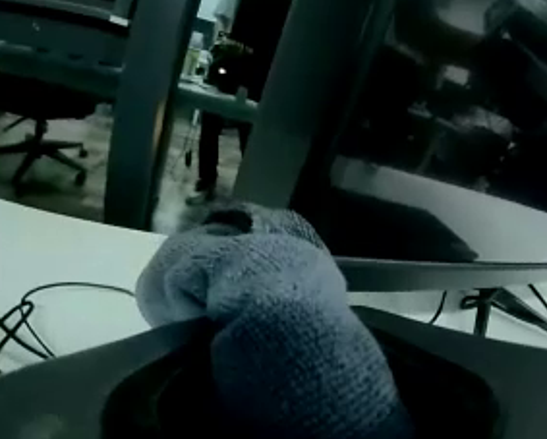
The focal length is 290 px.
Does the bunched cloth at [279, 337] lie beyond 4.3 inches of the camera?
=> Nope
I'm trying to tell which is farther from the camera, point [45, 205] or point [399, 325]. Tell me briefly.
=> Point [45, 205], it's more distant.
Does point [142, 370] or point [200, 325] sit farther from the camera? Tell me briefly.
=> Point [200, 325], it's more distant.
Point [321, 416] is how far from the camera? Roughly is fine. Tell me briefly.
=> Maybe 3 inches.
